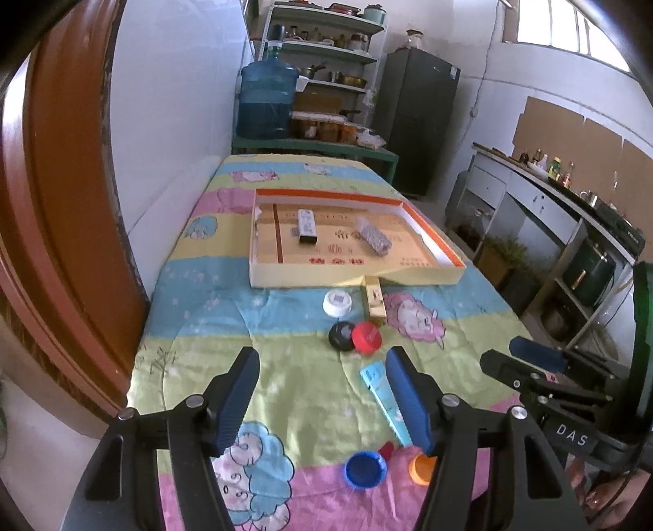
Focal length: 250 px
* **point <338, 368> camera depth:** 21.4 centimetres
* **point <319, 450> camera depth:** 15.6 centimetres
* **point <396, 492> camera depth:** 13.2 centimetres
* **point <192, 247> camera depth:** 30.8 centimetres
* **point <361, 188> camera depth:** 59.6 centimetres
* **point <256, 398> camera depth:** 17.8 centimetres
